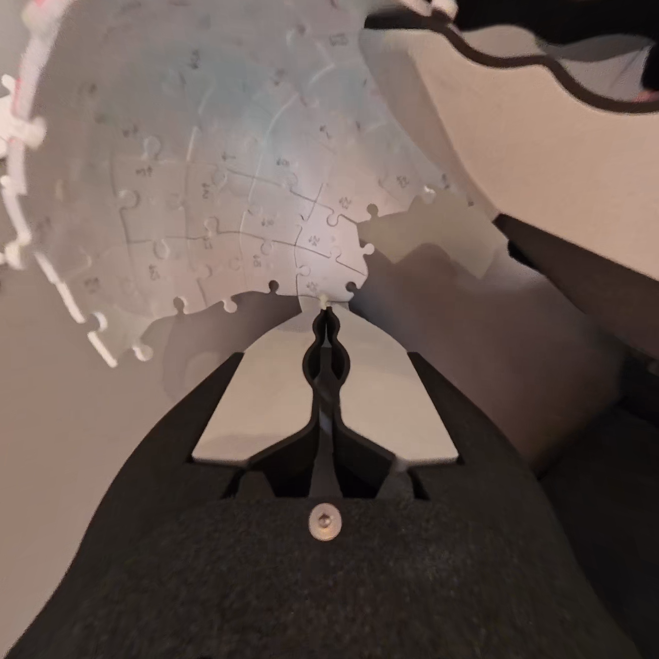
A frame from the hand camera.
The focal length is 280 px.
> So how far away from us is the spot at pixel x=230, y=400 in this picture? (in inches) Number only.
3.0
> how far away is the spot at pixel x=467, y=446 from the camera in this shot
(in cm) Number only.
6.6
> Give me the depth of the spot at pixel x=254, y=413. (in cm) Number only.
7.4
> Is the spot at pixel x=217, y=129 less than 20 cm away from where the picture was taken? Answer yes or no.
yes
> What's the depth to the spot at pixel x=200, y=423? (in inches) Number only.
2.8
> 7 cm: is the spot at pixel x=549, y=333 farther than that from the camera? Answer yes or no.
yes
